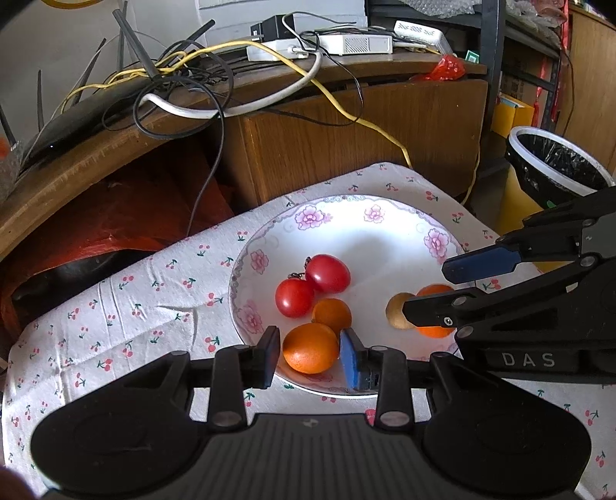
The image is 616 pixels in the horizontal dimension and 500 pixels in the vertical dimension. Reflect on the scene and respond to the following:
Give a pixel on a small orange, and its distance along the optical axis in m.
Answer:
(331, 315), 0.182 m

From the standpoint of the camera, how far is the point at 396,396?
0.072 metres

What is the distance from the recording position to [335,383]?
159 millimetres

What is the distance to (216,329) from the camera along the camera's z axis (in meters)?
0.220

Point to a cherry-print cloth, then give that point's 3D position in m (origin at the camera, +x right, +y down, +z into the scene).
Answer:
(154, 300), at (-0.143, 0.031, 0.235)

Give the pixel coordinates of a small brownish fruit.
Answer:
(397, 316)

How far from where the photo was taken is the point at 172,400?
6.4cm

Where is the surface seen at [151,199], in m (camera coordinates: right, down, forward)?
(-0.194, -0.082, 0.305)

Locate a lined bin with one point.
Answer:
(554, 165)

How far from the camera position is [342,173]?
0.334 m

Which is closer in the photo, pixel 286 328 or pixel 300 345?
pixel 300 345

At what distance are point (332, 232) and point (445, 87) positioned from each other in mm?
293

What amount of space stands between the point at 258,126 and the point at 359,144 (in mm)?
130

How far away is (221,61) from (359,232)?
224 millimetres

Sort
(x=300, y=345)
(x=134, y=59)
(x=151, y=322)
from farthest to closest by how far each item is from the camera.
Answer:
(x=134, y=59)
(x=151, y=322)
(x=300, y=345)

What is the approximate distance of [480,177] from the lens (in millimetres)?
592

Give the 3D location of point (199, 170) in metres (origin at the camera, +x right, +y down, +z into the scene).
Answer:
(-0.166, -0.144, 0.391)

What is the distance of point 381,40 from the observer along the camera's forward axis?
340 mm

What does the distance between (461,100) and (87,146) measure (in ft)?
1.628

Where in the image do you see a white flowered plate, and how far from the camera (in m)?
[385, 246], 0.248 m

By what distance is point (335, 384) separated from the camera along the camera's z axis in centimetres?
15.6

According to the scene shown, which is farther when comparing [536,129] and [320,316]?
[536,129]
